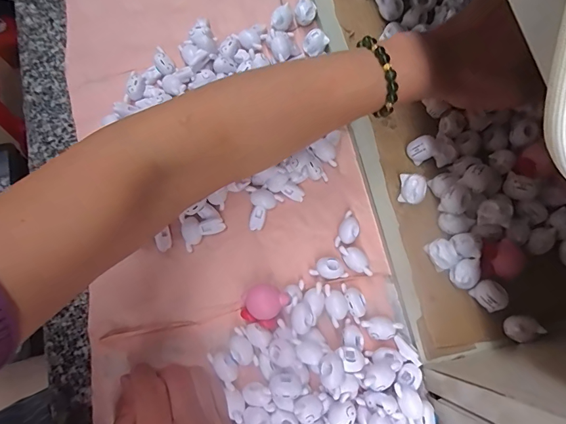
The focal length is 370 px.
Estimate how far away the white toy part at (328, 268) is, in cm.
32.0
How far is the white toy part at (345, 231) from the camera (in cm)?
33.0
